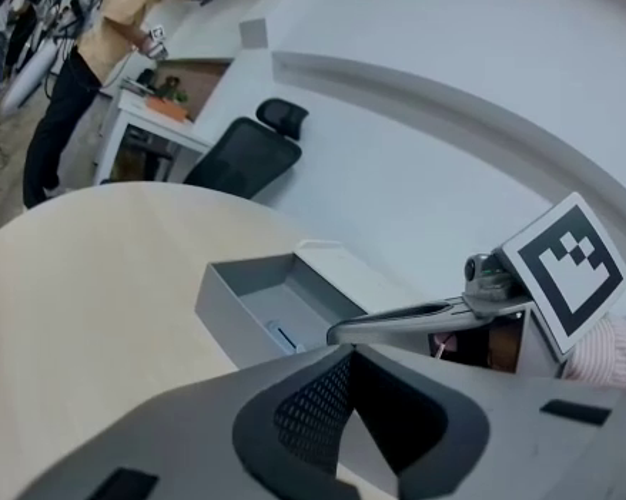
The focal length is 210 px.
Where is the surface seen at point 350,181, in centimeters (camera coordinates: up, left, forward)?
(32.3, -16.9, 96.6)

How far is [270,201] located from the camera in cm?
123.9

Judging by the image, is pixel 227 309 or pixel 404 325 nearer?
pixel 404 325

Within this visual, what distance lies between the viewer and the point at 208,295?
7.40 inches

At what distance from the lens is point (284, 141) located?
1.076 metres

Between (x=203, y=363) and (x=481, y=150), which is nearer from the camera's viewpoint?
(x=203, y=363)

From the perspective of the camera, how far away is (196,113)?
7.072 feet

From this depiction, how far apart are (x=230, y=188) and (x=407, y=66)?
1016 mm

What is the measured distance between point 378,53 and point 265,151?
749 millimetres

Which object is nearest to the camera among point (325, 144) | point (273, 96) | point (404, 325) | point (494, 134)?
point (404, 325)

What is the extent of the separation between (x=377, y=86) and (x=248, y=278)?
1.162m

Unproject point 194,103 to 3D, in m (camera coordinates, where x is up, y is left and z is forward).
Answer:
(1.758, 1.531, 2.226)

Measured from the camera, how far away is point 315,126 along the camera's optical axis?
1098 millimetres

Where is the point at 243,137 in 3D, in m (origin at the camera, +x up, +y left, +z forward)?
(0.636, 0.419, 1.143)

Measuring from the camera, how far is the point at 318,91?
110.9cm

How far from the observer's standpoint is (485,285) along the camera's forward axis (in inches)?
4.12

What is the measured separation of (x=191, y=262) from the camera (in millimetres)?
269

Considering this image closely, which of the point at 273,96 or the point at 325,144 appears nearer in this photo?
the point at 325,144

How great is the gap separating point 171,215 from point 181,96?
2.802 meters

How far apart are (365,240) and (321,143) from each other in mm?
582

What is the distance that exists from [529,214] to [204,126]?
2.140 metres

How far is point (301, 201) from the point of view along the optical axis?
3.658 ft

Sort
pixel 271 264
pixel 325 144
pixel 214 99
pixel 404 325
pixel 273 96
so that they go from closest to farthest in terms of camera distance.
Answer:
pixel 404 325 < pixel 271 264 < pixel 325 144 < pixel 273 96 < pixel 214 99
